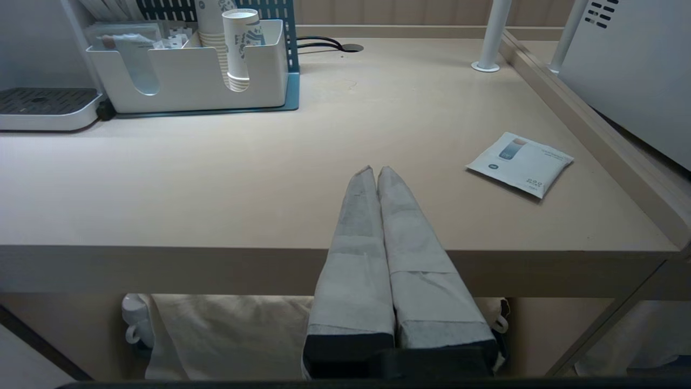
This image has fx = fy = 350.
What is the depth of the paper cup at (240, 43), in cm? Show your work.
True span ≈ 5.5 cm
Edges: (227, 45), (264, 40)
Span in pixels = √((264 - 227)² + (45 - 40)²) = 37 px
Distance from the camera = focal length × true span / span in pixels = 350 × 5.5 / 37 = 52.0 cm
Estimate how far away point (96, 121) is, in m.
0.557
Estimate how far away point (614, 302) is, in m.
0.445
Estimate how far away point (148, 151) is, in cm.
49.2
